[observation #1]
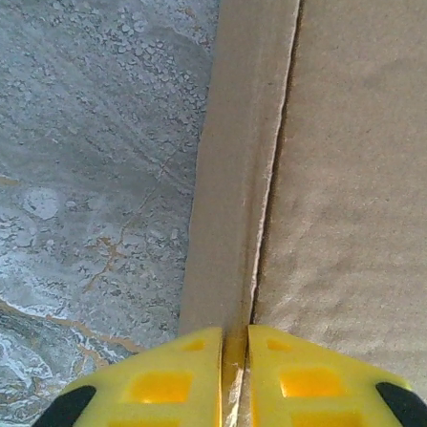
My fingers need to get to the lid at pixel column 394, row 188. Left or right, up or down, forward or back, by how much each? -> 6.6 centimeters right, 1.3 centimeters up and 7.1 centimeters forward to reach the lid at pixel column 394, row 188.
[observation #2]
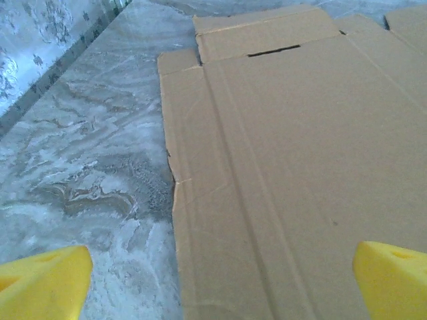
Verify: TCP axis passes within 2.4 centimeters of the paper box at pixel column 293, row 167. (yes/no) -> No
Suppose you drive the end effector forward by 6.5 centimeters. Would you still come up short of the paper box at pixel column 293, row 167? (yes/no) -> Yes
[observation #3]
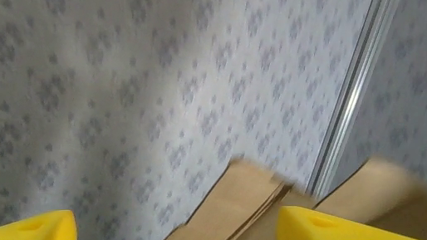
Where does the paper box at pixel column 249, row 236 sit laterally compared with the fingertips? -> Looks like 4.8 centimeters right.
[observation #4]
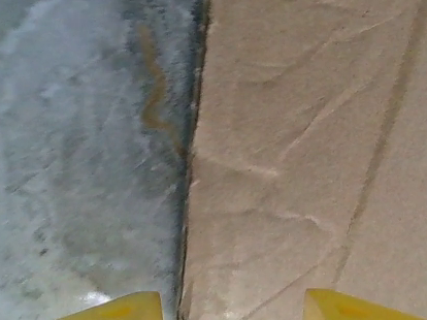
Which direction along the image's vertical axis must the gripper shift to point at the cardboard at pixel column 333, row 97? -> Go up.
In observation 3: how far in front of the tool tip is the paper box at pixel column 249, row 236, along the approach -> 8.0 centimeters ahead.
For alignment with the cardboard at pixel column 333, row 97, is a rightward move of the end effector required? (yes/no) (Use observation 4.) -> Yes
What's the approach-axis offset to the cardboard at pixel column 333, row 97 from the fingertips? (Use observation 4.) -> That'd be 2.2 centimeters.
